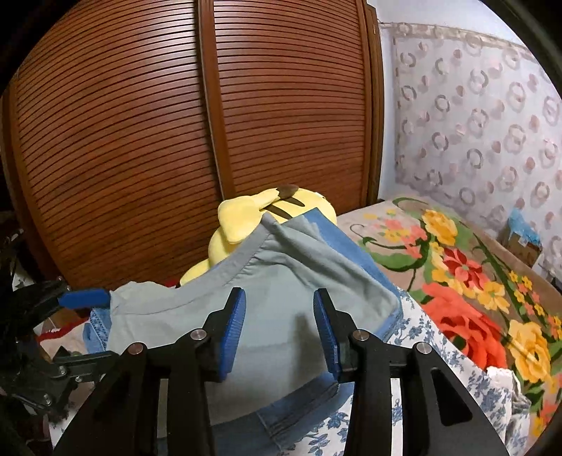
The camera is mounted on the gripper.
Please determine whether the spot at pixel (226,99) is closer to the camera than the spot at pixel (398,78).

yes

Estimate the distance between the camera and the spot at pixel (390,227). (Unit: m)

0.787

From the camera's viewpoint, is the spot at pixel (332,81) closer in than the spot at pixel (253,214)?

no

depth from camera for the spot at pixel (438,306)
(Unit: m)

0.489

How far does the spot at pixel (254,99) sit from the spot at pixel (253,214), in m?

0.364

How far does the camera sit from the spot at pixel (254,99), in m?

0.559

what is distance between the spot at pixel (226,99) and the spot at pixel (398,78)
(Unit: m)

1.653

